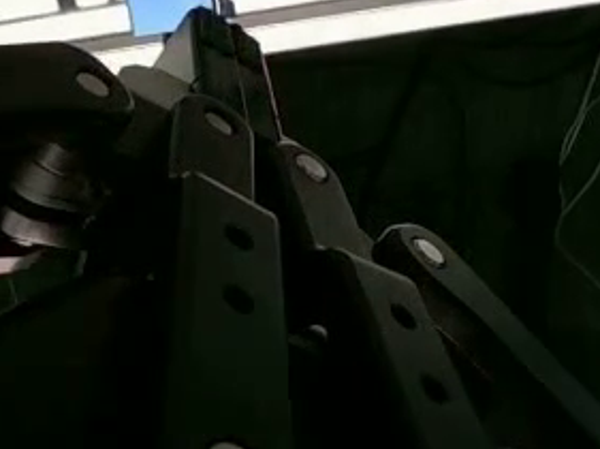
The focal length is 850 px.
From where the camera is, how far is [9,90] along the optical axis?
99mm

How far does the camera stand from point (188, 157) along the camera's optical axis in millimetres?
110

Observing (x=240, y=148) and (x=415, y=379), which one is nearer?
(x=415, y=379)

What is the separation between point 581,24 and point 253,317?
1360mm

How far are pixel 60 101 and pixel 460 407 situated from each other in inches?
2.29

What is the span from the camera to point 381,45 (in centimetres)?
131.4

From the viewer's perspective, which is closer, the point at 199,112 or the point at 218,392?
the point at 218,392

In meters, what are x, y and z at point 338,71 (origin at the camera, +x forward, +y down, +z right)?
(1.331, -0.239, 0.059)

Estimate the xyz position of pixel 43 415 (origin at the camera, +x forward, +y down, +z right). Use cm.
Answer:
(7.1, 1.6, -2.2)

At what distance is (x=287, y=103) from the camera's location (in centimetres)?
135.5

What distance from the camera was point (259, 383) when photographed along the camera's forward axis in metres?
0.079

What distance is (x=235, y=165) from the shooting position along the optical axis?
117 mm

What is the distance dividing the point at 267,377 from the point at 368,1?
1.046 feet

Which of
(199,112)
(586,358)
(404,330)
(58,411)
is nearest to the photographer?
(58,411)

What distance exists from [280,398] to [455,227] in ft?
4.861

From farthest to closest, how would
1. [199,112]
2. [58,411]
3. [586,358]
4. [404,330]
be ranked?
[586,358]
[199,112]
[404,330]
[58,411]

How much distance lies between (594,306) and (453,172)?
1.382 feet

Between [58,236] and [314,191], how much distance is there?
3.8 cm

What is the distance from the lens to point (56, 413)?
0.237 feet

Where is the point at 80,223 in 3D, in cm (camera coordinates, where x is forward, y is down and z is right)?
(11.1, 0.0, -2.9)

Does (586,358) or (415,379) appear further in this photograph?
(586,358)

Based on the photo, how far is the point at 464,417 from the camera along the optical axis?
90 mm

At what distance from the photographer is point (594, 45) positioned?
4.481 feet
